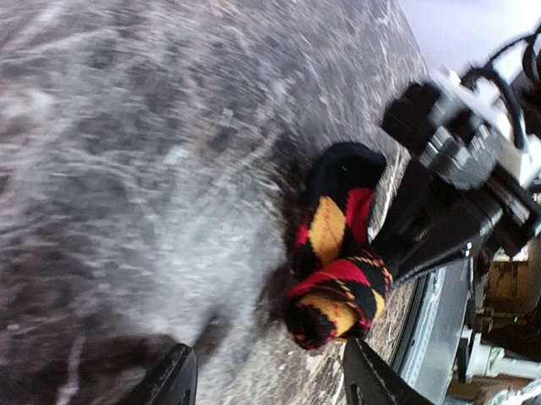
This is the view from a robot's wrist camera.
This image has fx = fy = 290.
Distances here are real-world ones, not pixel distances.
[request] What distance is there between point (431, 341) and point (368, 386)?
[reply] 37.4 cm
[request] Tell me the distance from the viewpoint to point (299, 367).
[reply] 13.9 cm
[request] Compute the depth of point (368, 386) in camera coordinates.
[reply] 6.1 cm
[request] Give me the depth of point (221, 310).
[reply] 10.9 cm
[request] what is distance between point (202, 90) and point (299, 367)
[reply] 14.4 cm
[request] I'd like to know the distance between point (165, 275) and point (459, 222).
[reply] 13.7 cm
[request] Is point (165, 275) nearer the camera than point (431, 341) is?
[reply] yes
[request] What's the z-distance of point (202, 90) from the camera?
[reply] 10.8 cm
